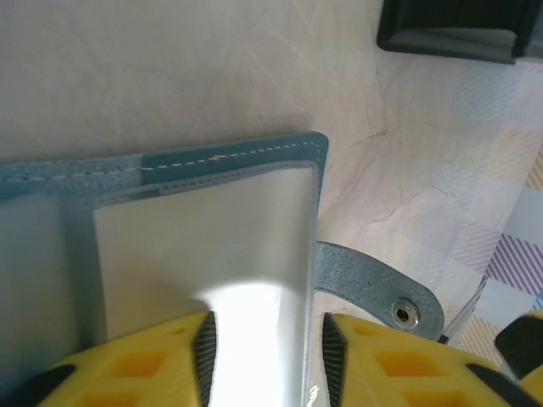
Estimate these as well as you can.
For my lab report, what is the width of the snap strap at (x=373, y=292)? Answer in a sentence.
In reality, the snap strap at (x=373, y=292) is 1.8cm wide.
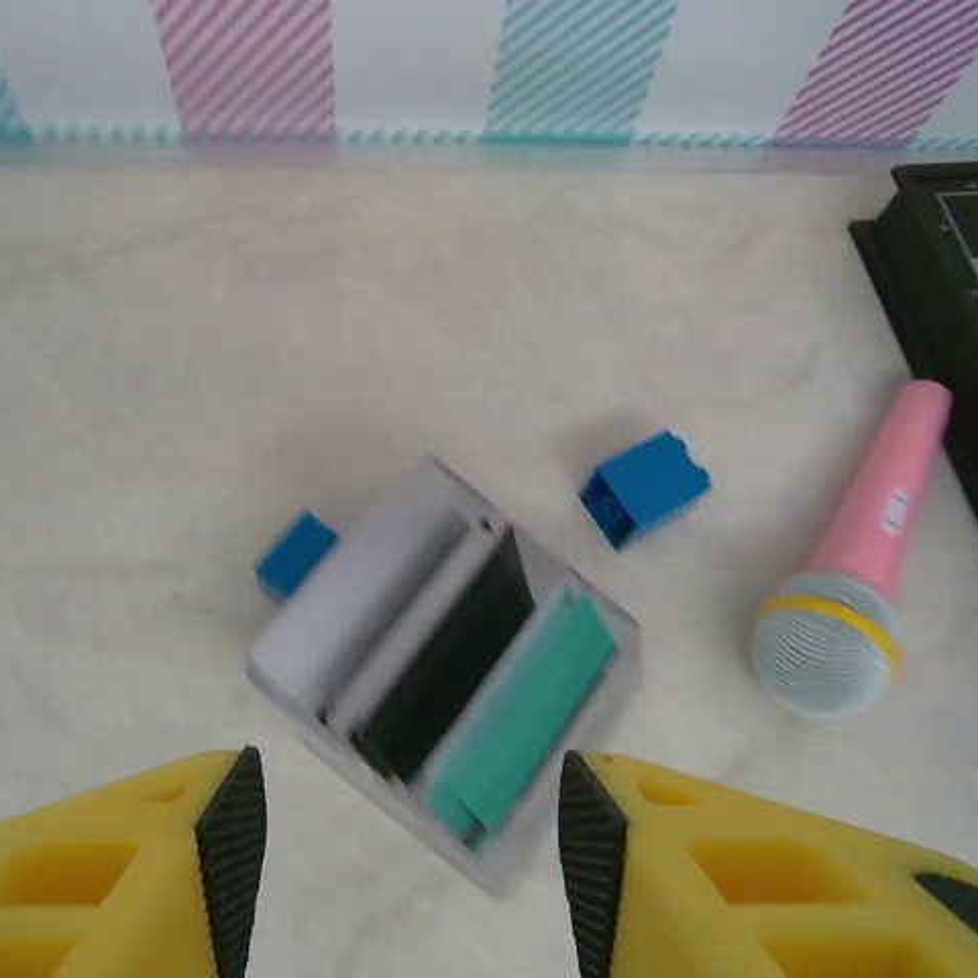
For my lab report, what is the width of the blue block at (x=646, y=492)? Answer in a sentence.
In reality, the blue block at (x=646, y=492) is 3.4cm wide.
